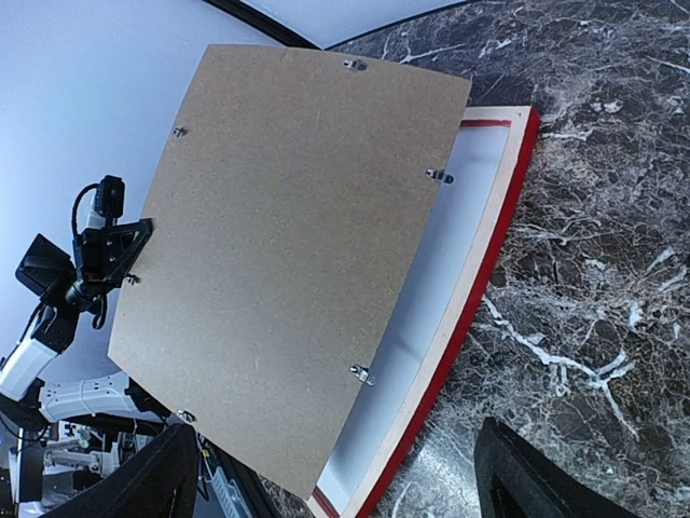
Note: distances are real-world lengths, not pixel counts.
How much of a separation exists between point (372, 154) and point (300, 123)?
76 millimetres

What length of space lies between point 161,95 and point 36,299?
51.1cm

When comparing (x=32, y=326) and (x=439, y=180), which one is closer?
(x=439, y=180)

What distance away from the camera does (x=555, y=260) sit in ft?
0.78

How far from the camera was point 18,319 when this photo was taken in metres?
0.59

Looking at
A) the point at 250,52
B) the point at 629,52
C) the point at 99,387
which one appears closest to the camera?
the point at 629,52

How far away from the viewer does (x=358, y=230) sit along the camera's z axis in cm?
29.1

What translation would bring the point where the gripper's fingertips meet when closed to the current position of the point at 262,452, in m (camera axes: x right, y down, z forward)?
(-0.068, 0.127, 0.213)

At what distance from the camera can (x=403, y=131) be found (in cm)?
28.4

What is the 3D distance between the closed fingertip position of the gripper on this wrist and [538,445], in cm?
19.1

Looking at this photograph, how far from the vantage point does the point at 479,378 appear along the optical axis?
10.25 inches

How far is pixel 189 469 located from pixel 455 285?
0.24 metres

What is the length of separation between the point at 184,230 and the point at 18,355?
0.38m

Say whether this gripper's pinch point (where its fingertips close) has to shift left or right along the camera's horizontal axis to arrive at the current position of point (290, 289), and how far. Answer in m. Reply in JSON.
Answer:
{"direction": "left", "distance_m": 0.038}

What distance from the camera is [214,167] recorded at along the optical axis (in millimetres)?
347

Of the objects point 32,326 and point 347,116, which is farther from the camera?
point 32,326

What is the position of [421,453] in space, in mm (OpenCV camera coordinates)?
(72, 163, 276)

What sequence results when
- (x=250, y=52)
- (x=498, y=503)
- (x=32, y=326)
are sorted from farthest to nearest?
1. (x=32, y=326)
2. (x=250, y=52)
3. (x=498, y=503)

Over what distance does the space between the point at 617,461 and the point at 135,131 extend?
84.7cm

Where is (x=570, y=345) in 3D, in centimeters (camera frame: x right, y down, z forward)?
(15.9, 5.8, 21.1)

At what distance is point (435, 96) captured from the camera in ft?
0.91

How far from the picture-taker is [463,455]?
0.25m

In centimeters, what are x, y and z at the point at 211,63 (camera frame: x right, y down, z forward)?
(-14.0, -22.3, 36.4)

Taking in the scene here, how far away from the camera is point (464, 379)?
10.63 inches

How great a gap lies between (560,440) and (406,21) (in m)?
0.59

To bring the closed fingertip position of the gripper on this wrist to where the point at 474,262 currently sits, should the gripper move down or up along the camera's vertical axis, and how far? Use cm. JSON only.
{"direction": "up", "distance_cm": 5.0}

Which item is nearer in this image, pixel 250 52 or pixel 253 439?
pixel 253 439
